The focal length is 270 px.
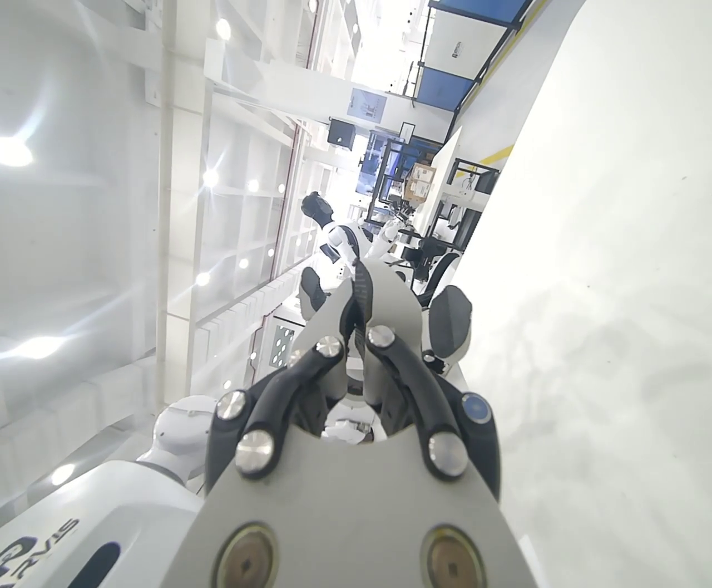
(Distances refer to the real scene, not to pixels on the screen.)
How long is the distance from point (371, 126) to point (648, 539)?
5.06m

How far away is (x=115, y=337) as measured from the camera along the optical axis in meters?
4.05

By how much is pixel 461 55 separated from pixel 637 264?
410.5cm

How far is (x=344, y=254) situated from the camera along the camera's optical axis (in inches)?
67.02

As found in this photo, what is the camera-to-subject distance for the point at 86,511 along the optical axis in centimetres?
28.5

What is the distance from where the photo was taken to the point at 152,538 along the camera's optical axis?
284mm

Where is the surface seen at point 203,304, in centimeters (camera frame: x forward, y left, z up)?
(502.0, 318.1, -48.0)

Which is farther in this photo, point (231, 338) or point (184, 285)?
point (231, 338)

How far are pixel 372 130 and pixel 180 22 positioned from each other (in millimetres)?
3034

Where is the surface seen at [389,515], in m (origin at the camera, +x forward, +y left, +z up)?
(0.053, -0.006, -0.050)

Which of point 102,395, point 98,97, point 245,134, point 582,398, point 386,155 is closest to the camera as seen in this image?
point 582,398

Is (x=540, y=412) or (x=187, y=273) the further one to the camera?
(x=187, y=273)

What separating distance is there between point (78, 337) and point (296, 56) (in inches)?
253.47

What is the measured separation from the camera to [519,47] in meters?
2.31

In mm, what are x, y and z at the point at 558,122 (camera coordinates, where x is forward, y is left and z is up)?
(347, -273, 218)

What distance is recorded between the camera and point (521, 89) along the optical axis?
6.613 feet

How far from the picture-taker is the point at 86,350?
3703 millimetres

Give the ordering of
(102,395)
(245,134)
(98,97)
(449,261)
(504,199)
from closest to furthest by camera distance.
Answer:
(504,199) → (449,261) → (98,97) → (102,395) → (245,134)

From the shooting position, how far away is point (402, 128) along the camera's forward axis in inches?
158.93

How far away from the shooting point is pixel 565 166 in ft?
1.00

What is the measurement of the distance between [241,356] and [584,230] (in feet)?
22.60

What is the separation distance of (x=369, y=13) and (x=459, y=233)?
5.43 m
